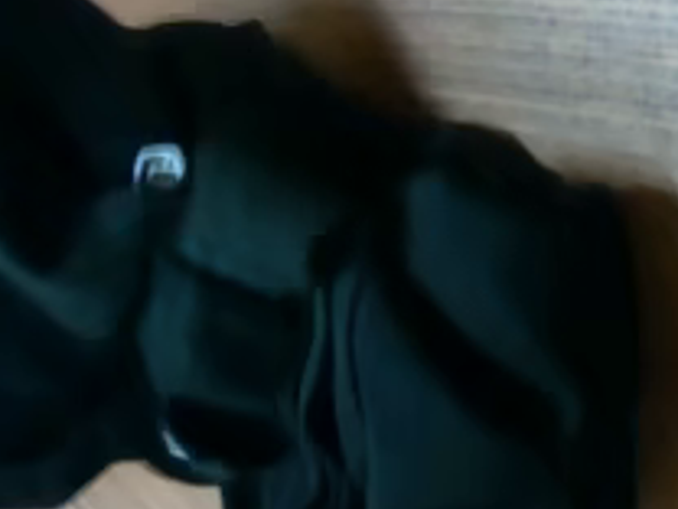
| proximity winner the spot at <321, 73> vs the spot at <454, 416> | the spot at <454, 416> |
| proximity winner the spot at <633, 92> vs the garment at <304, 367> | the spot at <633, 92> |
| proximity winner the spot at <399, 448> vs the spot at <112, 83> | the spot at <399, 448> |
| proximity winner the spot at <431, 435> vs the spot at <288, 37> | the spot at <431, 435> |
